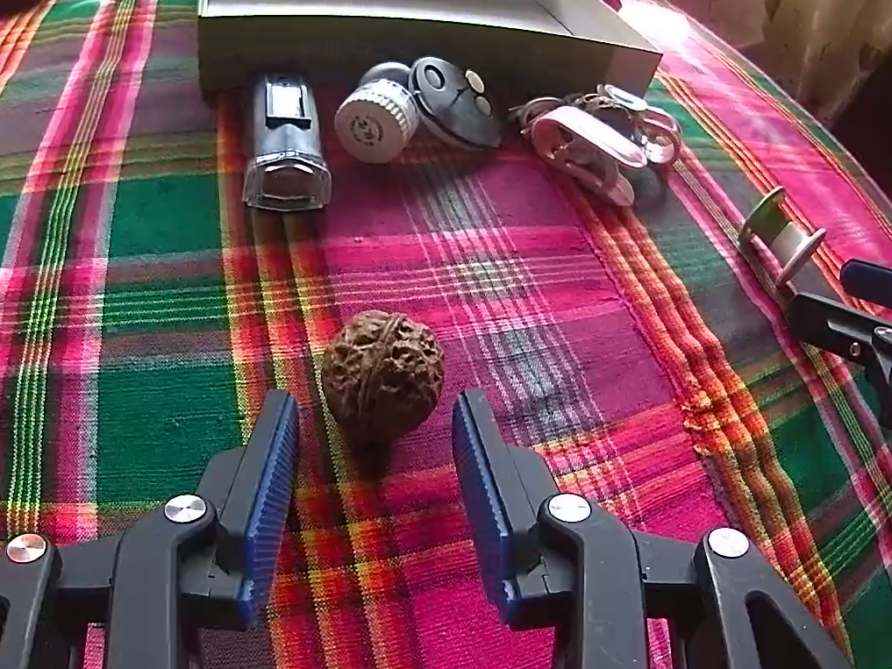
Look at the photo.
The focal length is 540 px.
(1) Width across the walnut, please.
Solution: 0.029 m
